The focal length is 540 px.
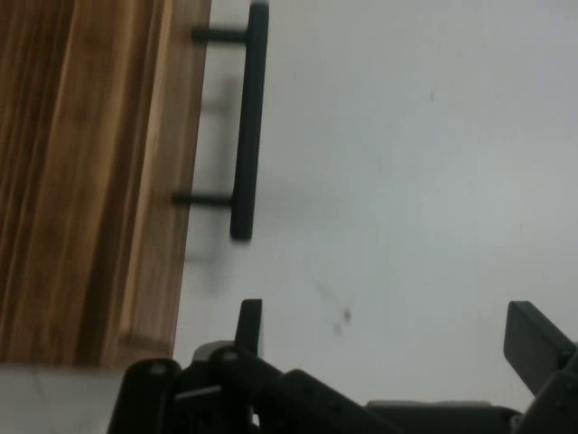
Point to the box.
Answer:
(80,181)

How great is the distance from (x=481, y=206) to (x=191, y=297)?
9.32 inches

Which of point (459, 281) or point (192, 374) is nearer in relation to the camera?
point (192, 374)

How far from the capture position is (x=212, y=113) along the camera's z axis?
458mm

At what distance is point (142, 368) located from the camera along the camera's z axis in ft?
0.396

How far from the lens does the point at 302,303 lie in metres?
0.413

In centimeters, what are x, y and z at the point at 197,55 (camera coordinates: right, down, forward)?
(-7.2, -12.6, 43.1)

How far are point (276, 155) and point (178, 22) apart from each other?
5.23 inches

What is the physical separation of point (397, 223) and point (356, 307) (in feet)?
0.243

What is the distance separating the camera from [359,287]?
1.363 ft

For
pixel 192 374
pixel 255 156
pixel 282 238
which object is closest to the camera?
pixel 192 374

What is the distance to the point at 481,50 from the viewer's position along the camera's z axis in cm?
47.1

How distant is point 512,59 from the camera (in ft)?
1.536

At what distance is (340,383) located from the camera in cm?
39.8

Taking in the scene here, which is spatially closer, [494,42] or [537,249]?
[537,249]

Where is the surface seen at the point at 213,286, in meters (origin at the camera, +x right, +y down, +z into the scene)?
(-0.058, 0.054, 0.418)

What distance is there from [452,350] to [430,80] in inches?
8.70

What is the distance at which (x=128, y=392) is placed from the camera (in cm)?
11.2
